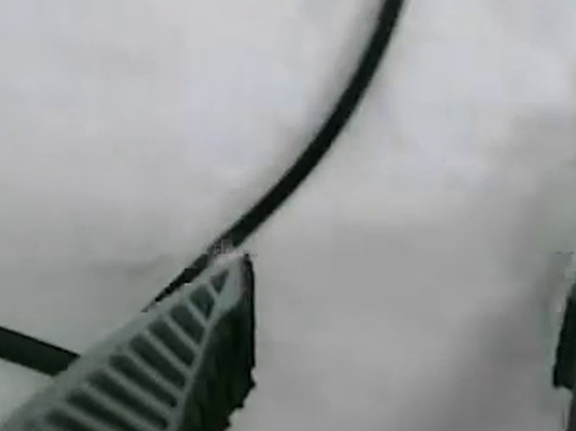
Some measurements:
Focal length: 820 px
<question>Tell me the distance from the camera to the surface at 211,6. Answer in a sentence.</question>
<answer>Its depth is about 123 mm.</answer>
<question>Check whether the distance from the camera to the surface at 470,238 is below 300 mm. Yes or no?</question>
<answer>Yes</answer>
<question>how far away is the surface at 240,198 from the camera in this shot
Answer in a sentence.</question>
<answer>The depth is 136 mm.</answer>
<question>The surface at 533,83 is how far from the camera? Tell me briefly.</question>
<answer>126 mm from the camera.</answer>
